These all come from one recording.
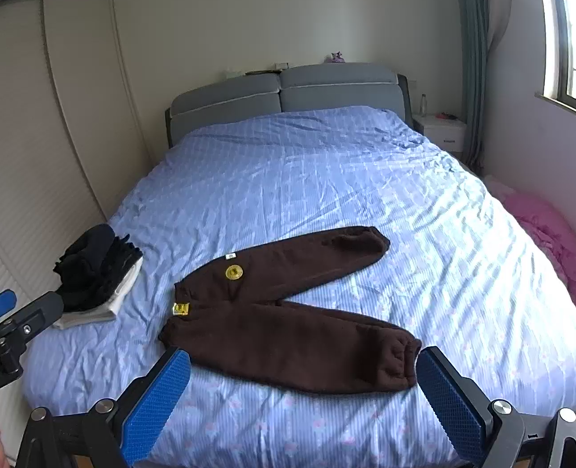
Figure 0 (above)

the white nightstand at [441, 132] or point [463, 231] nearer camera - point [463, 231]
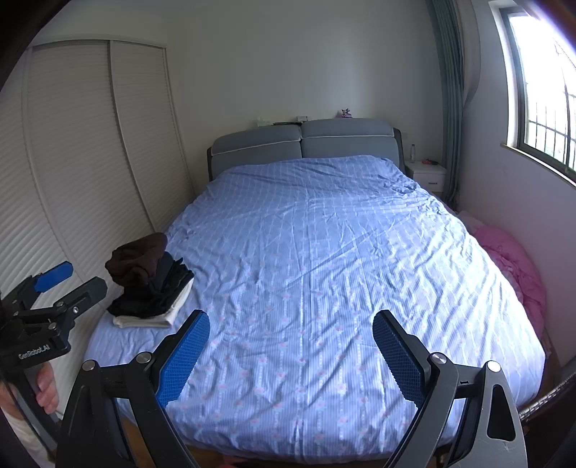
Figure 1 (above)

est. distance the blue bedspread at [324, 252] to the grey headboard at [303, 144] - 55.7 inches
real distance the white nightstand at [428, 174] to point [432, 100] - 35.8 inches
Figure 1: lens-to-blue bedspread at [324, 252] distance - 34.8 inches
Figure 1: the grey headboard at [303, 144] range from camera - 75.2 inches
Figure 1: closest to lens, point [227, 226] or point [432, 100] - point [227, 226]
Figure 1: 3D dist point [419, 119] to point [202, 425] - 113.1 inches
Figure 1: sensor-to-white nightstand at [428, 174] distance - 74.8 inches
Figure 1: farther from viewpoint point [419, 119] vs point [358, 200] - point [419, 119]
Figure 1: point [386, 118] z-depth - 75.8 inches
